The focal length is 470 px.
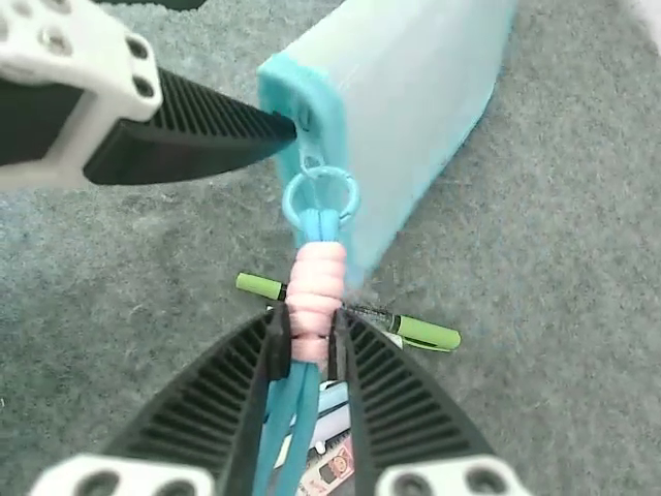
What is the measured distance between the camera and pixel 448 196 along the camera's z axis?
0.322 metres

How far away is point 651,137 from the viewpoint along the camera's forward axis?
0.365 metres

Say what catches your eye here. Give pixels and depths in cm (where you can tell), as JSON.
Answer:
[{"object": "ring", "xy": [321, 195]}, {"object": "green marker", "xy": [414, 331], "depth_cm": 28.6}, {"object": "pink strap", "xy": [315, 284], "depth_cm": 13.8}]

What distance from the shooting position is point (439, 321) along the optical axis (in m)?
0.301

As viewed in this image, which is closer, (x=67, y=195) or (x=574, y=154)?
(x=67, y=195)

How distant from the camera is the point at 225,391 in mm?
99

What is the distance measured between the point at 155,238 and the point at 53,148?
0.175 meters

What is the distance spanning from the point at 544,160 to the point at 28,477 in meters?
0.378

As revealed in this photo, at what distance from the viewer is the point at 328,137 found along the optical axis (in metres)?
0.181

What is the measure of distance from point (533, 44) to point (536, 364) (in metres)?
0.240

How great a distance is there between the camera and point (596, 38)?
376mm

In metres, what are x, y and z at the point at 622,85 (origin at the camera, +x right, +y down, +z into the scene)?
(0.235, -0.125, 0.371)

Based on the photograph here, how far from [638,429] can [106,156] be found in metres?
0.357

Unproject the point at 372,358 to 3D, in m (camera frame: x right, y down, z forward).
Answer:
(0.011, 0.027, 0.110)

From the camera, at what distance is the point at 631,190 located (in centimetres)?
35.0

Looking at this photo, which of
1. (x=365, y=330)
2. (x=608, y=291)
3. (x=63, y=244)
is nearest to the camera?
(x=365, y=330)

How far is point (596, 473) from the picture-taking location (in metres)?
0.299

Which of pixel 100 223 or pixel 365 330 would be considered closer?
pixel 365 330
